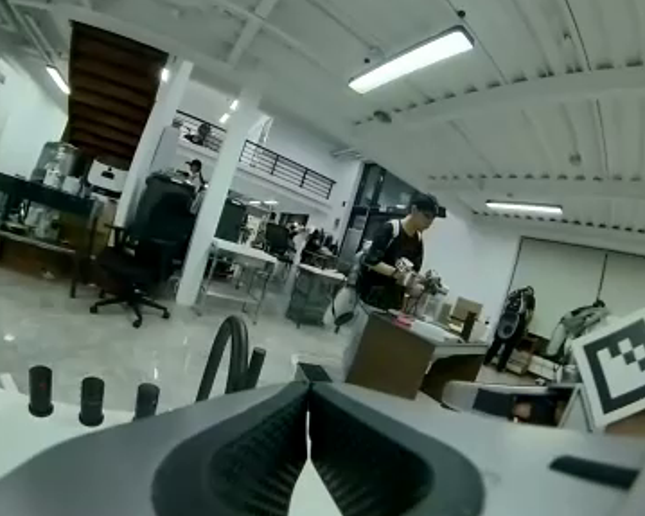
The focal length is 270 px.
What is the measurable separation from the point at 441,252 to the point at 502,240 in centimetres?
129.3

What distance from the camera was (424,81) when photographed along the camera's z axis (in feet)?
7.701

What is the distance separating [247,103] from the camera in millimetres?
2781

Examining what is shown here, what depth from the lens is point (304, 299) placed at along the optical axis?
11.677 ft

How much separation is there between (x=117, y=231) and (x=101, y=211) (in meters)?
0.437

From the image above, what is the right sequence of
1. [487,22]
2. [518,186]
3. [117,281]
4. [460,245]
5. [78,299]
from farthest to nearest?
[460,245] → [518,186] → [117,281] → [78,299] → [487,22]

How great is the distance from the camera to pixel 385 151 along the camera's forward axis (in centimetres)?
404.4

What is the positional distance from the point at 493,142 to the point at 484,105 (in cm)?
107.1

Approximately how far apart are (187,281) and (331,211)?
3.712 meters

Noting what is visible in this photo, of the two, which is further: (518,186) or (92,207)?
(518,186)

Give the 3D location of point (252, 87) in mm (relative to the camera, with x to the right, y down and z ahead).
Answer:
(-801, -2002, 2777)

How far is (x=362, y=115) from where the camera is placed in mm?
3416

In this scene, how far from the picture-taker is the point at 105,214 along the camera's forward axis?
7.914ft

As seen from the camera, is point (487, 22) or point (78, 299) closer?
point (487, 22)

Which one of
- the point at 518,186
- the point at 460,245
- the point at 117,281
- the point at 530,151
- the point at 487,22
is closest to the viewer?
the point at 487,22

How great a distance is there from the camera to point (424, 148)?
3766 mm

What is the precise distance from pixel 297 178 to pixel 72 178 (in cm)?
427.3

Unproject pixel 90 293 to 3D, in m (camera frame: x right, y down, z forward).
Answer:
(-2.186, 0.361, 2.063)

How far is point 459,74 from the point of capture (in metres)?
2.074

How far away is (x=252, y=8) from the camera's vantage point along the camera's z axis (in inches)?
72.95

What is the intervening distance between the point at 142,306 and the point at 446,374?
108.15 inches

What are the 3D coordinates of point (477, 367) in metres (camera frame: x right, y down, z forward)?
(1.091, 0.773, 1.721)
